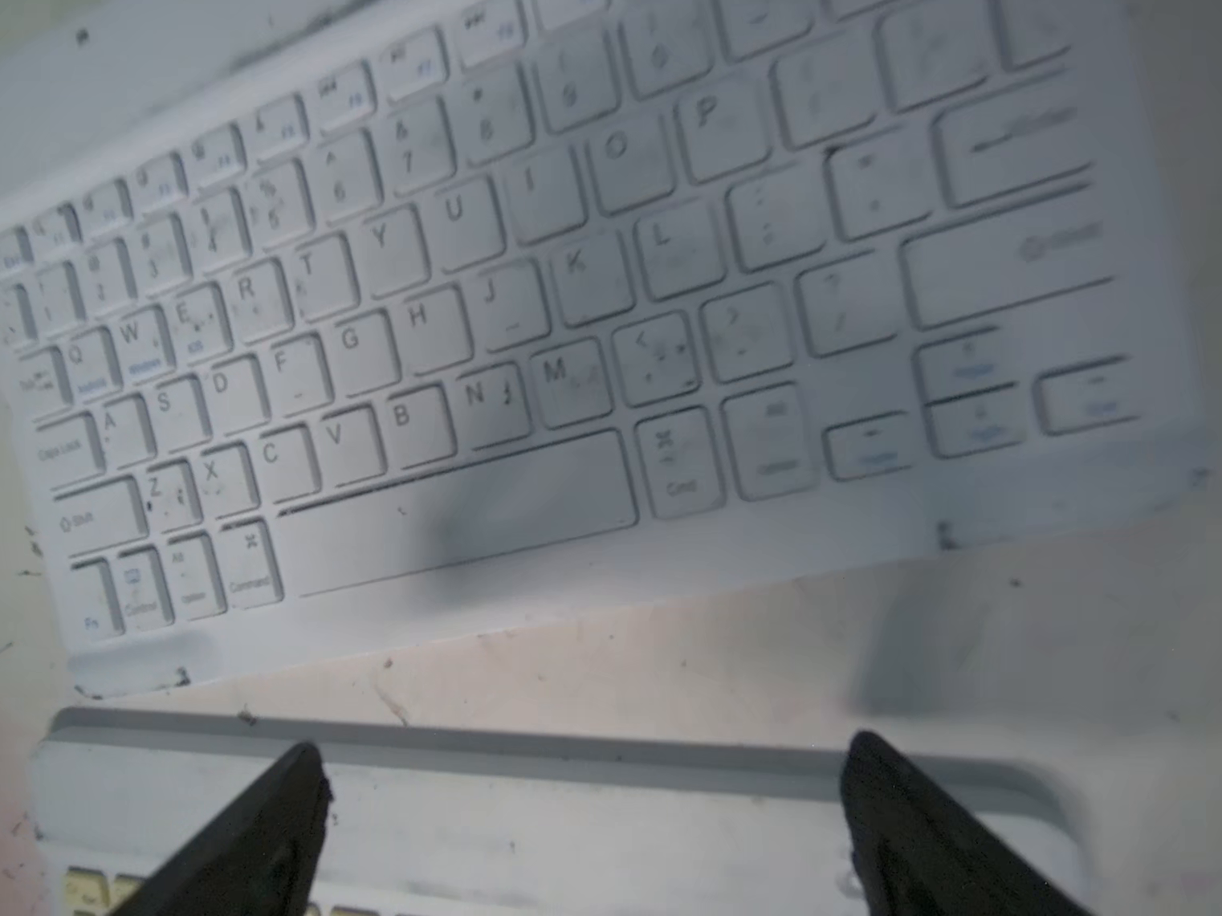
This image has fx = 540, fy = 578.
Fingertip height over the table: 2 cm
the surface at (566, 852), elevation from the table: 0 cm
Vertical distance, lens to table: 11 cm
